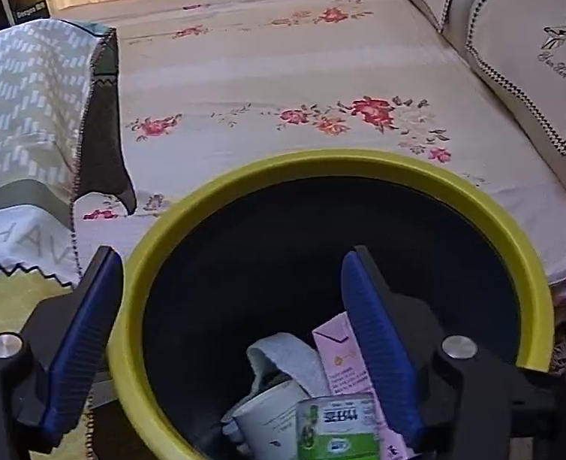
In this photo, does the spot at pixel (251, 218) lie less than 20 in from the point the shot was taken from? Reply YES or NO.
YES
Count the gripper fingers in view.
Two fingers
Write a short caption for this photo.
Open gripper above a bin of discarded items
Give me the range from the camera to the spot at pixel (51, 309).
3.5 in
Out of the yellow-rimmed bin at pixel (161, 433) and the spot at pixel (453, 43), which is closer in?
the yellow-rimmed bin at pixel (161, 433)
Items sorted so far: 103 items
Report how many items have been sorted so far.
So far, 103 items have been sorted.
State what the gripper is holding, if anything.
The gripper's jaws are open and it isn't holding anything.
